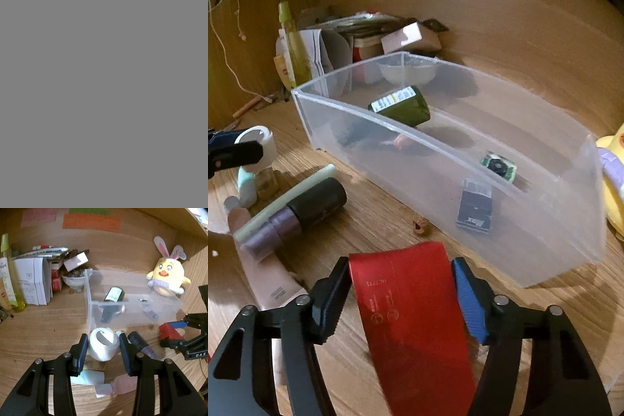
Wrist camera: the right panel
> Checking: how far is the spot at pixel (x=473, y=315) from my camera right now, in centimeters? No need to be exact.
It's about 8 centimeters away.
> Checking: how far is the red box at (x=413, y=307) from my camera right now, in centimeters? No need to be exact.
It's about 9 centimeters away.
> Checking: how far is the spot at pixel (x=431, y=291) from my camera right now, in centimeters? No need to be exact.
It's about 10 centimeters away.
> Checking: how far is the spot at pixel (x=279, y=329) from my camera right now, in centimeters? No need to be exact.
It's about 5 centimeters away.
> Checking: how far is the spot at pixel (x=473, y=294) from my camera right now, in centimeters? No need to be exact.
It's about 8 centimeters away.
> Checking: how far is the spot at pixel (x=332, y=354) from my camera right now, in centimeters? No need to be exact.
It's about 9 centimeters away.
